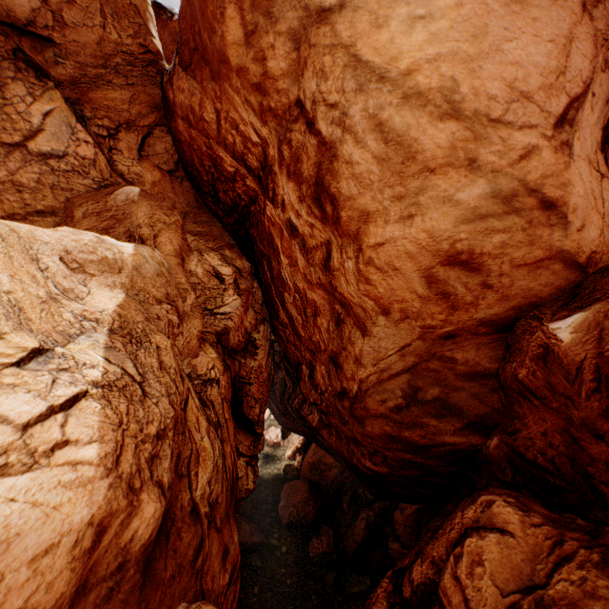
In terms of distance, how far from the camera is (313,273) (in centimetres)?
1162

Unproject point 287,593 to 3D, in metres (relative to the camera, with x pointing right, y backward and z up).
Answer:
(-1.10, -20.20, -19.16)

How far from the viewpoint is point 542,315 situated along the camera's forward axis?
9070 mm

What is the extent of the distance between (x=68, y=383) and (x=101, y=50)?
693 inches

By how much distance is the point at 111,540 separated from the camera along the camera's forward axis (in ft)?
15.1

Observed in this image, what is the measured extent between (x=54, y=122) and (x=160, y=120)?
18.3 feet

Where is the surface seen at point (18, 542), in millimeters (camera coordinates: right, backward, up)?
(-3520, -3748, -2934)

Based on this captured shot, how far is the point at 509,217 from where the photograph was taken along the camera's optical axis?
27.9 feet

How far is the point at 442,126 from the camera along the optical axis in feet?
25.6

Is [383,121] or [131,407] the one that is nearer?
[131,407]

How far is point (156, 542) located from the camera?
5406mm

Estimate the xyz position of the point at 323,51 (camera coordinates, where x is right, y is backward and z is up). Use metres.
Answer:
(0.51, -8.42, 6.99)

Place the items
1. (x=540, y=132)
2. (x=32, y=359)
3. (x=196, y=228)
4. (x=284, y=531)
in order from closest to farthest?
(x=32, y=359)
(x=540, y=132)
(x=196, y=228)
(x=284, y=531)

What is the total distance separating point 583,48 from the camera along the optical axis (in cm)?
862

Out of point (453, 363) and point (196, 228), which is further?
point (196, 228)

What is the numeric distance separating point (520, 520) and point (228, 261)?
13515 mm

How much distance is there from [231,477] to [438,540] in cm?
619

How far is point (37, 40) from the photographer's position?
41.7 ft

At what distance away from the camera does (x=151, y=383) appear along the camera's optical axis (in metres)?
6.75

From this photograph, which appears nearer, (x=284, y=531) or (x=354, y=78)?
(x=354, y=78)

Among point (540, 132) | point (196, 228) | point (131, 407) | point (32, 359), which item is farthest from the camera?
point (196, 228)

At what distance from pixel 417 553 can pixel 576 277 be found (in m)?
10.3

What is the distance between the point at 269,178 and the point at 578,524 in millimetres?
14121
